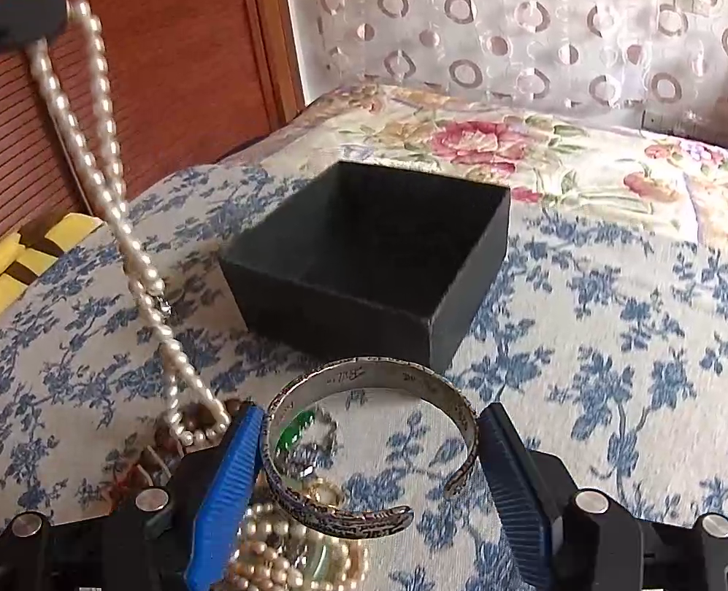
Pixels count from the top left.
what depth is the open black box located at (374, 255) at
The open black box located at (374, 255) sits about 0.315 metres away.
What's the distance between the open black box located at (374, 255) and the bed located at (630, 393)?
Just about 0.191 metres.
Work out how far the bed located at (630, 393) is from the camera's viewpoint.
Roughly 0.205 metres from the viewpoint.
What is the true 3D distance from the spot at pixel (686, 317) to the spot at pixel (170, 284)?
It comes to 0.372 metres.
